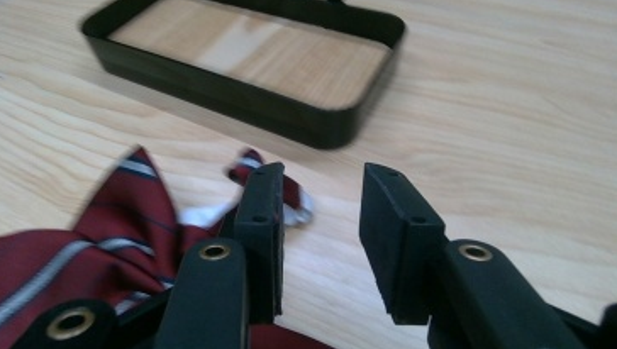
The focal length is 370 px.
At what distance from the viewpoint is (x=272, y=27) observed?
26.2 cm

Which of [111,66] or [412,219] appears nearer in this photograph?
[412,219]

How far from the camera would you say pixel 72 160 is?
20.5 cm

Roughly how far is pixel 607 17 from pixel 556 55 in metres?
0.066

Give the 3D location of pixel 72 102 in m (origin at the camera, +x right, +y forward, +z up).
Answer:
(-0.156, 0.235, 0.047)

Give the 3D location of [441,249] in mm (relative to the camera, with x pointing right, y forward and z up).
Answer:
(26, 73, -15)

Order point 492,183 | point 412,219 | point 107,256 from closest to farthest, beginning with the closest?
point 412,219 → point 107,256 → point 492,183

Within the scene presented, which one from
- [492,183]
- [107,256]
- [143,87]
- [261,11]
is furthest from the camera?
[261,11]

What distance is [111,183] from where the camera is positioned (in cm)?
15.8

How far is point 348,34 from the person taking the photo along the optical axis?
0.253 metres

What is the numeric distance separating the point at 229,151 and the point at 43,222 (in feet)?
0.331

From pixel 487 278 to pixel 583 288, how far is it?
0.129 meters

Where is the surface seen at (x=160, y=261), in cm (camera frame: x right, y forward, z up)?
(-6.0, 14.6, -3.5)

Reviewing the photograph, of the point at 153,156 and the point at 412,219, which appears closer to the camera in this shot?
the point at 412,219

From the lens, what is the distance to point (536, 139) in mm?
206

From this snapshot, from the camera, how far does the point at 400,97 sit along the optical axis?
22.9 cm

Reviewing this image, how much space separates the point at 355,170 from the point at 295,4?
135 mm

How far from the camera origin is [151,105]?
0.756ft

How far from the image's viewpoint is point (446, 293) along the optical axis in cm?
6.8

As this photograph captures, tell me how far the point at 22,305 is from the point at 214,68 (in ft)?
0.538

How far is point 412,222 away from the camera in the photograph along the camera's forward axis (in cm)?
7.4

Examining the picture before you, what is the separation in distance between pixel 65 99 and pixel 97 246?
13.8 centimetres

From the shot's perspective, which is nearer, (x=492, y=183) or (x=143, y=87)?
(x=492, y=183)
